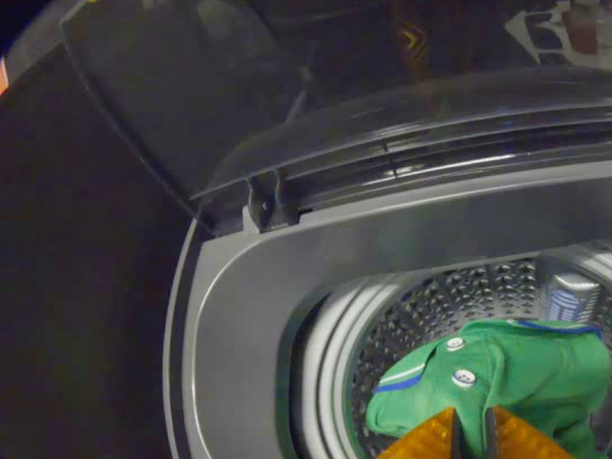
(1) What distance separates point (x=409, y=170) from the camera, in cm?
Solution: 19.2
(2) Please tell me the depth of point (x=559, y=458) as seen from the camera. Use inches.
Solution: 2.5
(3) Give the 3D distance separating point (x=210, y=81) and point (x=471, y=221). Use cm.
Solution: 17.0
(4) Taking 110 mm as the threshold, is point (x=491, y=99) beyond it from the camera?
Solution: Yes.
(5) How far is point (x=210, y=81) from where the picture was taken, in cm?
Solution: 18.1
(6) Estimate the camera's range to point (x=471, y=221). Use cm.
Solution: 17.2
